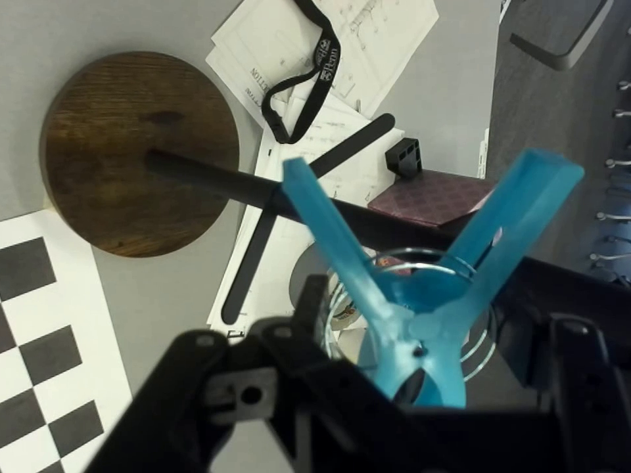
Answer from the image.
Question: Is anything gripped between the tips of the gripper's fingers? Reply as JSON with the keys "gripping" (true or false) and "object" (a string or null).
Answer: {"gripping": false, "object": null}

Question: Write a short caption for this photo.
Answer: Robot gripper above a cluttered grey work surface

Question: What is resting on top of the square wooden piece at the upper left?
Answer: It's round, not square; a dark bar's end overlaps it.

Question: Tell me if point (94,88) is nearer to the camera than 54 cm. Yes or no?
Answer: yes

Question: Which object has the greater depth, the spot at (446,335) or point (405,119)?
Answer: point (405,119)

Question: What depth does the camera see point (422,43) at?
Answer: about 62.0 cm

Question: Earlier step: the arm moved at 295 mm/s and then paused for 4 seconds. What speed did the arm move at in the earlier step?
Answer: The arm moved at 295 mm/s.

